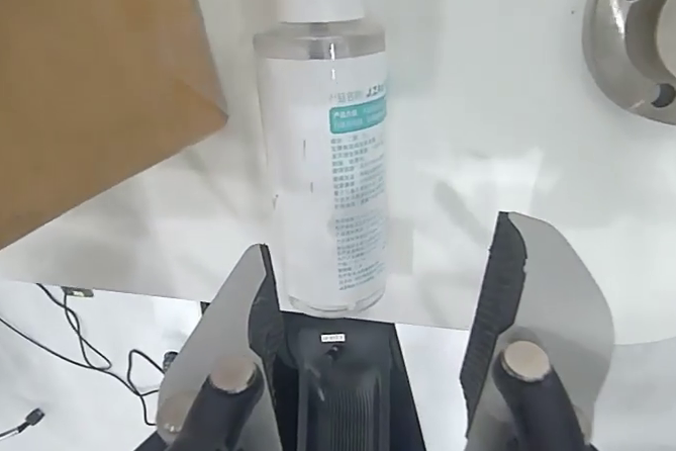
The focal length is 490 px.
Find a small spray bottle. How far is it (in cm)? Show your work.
Location: (321, 65)
Edge pixels: (257, 68), (385, 60)
Span in the image = sqrt((385 - 257)^2 + (68 - 60)^2) = 128 px
True span ≈ 3.6 cm
Distance from the camera = focal length * true span / span in the image = 490 * 3.6 / 128 = 13.8 cm
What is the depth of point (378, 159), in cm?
15.3
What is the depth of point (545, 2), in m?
0.14
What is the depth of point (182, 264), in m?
0.24
